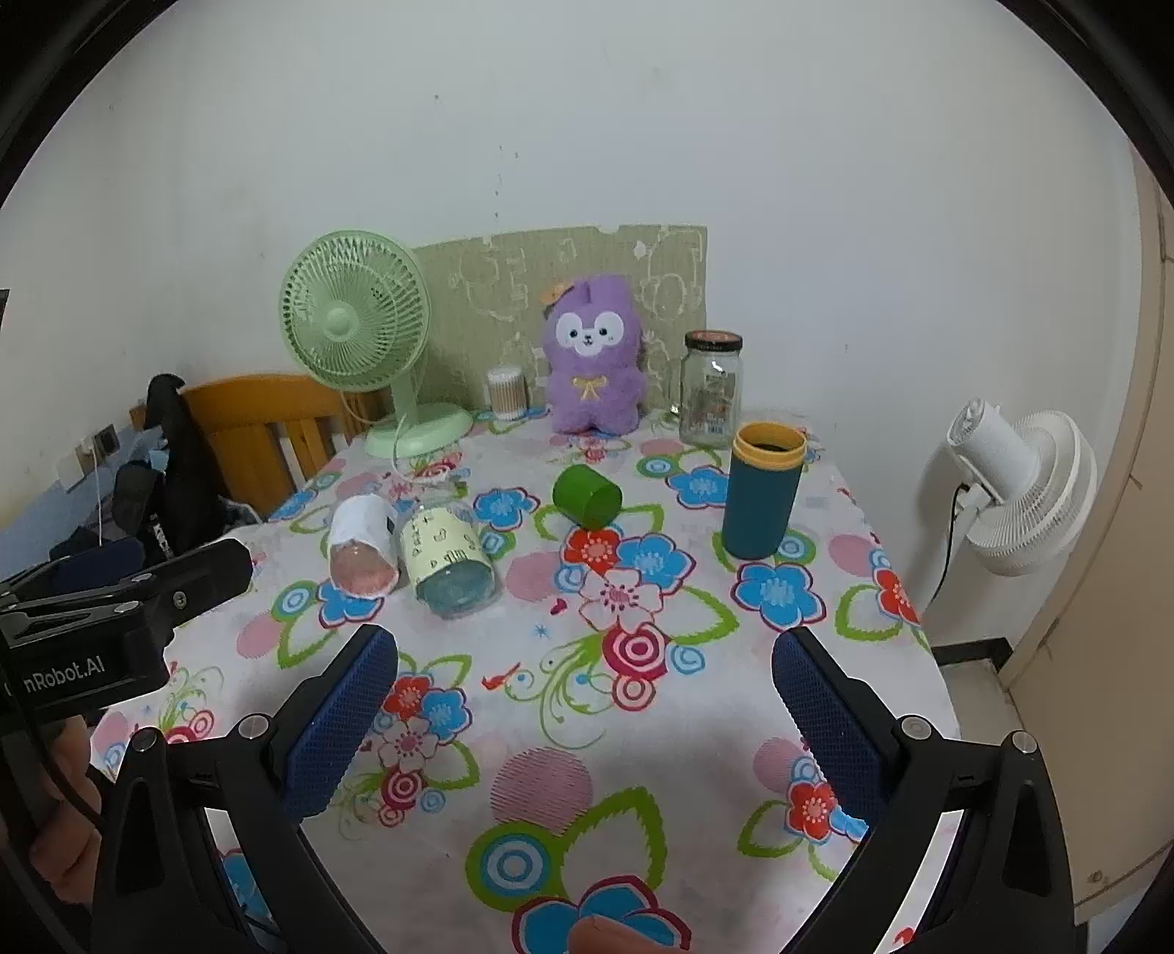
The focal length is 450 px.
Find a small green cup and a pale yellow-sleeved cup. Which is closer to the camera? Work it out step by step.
Small green cup: pixel (588, 496), depth ≈ 40.8 cm
Pale yellow-sleeved cup: pixel (448, 566), depth ≈ 31.0 cm
Compare the depths: 31.0 < 40.8
Answer: pale yellow-sleeved cup
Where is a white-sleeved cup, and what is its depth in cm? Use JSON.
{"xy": [362, 544], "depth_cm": 33.6}
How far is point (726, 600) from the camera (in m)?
0.339
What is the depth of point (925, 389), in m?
0.590
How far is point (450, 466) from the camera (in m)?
0.568
